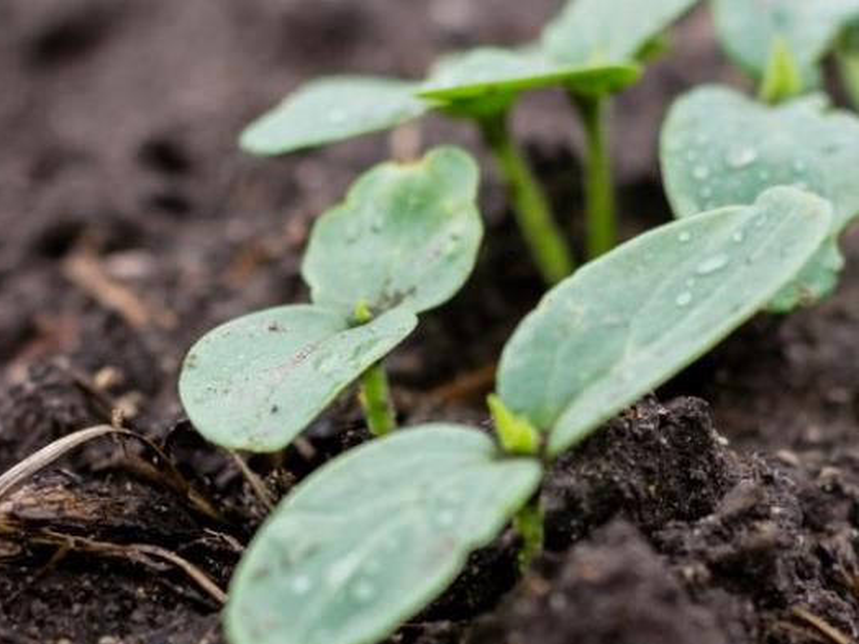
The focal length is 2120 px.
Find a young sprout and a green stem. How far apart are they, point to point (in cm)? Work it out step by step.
Young sprout: at (346, 308), depth ≈ 30.3 cm
Green stem: at (528, 202), depth ≈ 37.5 cm
Offset across the image ≈ 3.7 cm
Depth offset = 37.5 − 30.3 = 7.2 cm
Total distance = √(offset across the image² + depth offset²) = √(3.7² + 7.2²) = 8.1 cm
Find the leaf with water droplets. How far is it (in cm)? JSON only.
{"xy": [651, 312], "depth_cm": 26.6}
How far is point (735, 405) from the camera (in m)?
0.36
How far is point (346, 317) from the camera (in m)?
0.30
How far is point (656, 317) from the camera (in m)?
0.27
